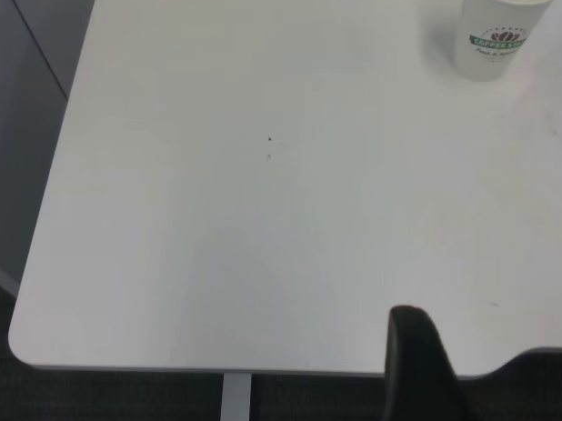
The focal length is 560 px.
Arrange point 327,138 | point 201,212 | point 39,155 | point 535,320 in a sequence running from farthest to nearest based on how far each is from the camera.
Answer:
point 39,155
point 327,138
point 201,212
point 535,320

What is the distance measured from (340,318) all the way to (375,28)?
341 mm

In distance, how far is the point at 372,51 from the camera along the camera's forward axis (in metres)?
0.621

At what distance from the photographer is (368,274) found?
0.503 metres

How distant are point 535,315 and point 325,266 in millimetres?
186

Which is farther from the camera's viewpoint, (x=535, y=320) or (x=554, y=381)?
(x=554, y=381)

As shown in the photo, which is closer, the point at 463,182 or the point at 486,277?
the point at 486,277

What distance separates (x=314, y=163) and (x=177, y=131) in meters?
0.146

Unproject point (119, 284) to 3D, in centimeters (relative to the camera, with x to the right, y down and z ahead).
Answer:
(-14.5, 6.7, 50.6)

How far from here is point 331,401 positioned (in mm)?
1207

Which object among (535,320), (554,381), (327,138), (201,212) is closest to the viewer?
(535,320)

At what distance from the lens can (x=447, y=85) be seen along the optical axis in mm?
598

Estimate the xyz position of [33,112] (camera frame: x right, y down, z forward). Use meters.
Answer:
(-0.444, -0.176, 1.018)

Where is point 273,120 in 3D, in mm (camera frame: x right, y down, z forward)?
(-8, -94, 583)

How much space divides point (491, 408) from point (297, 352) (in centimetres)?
88.9

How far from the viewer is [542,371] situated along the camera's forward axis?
1219 mm

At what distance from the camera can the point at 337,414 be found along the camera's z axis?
47.05 inches

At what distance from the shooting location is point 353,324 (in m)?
0.482

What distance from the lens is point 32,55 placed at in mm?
1020

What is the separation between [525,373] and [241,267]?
960 mm

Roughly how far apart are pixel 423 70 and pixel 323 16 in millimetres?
133

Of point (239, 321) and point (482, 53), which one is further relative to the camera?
point (482, 53)

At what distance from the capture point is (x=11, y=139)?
939 mm
